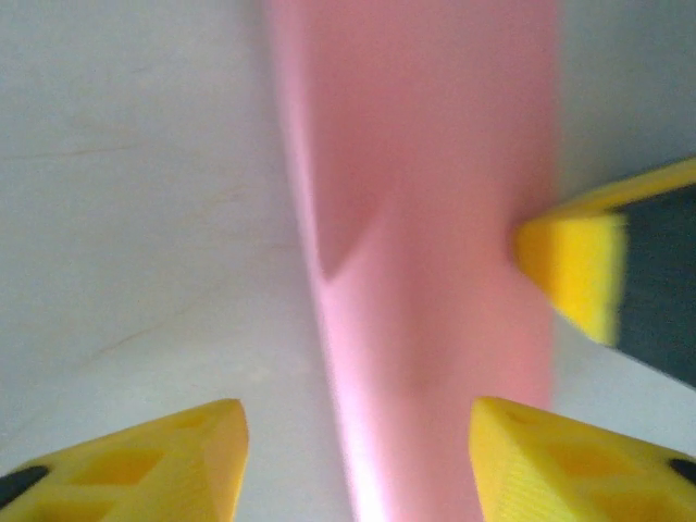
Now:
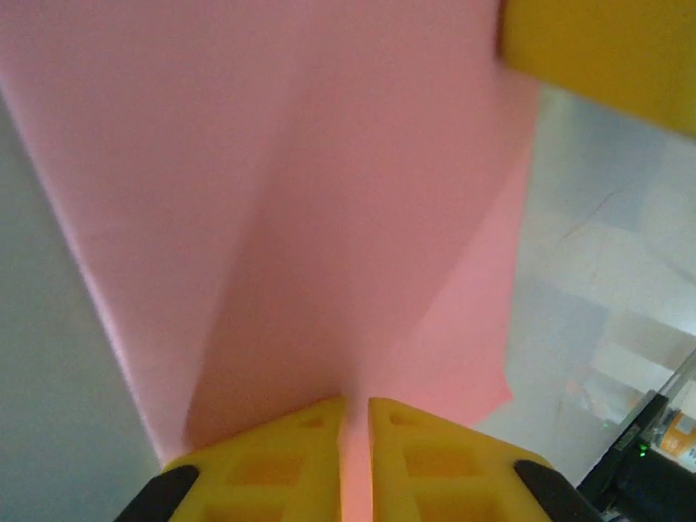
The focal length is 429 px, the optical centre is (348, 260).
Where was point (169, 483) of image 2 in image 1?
on the gripper
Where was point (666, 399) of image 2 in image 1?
out of view
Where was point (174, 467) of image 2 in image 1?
on the gripper
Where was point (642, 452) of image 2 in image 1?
out of view
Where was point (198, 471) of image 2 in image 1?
on the gripper
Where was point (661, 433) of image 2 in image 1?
out of view
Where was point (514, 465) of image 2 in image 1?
on the gripper
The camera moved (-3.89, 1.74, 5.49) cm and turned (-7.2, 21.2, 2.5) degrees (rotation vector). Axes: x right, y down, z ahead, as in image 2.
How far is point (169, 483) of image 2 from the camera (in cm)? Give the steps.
Match in image 1: it moves with the camera, so can't triangulate
Depth ≈ 5.9 cm
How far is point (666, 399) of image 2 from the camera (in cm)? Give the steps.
Match in image 1: out of view, so can't triangulate
Depth ≈ 42.5 cm
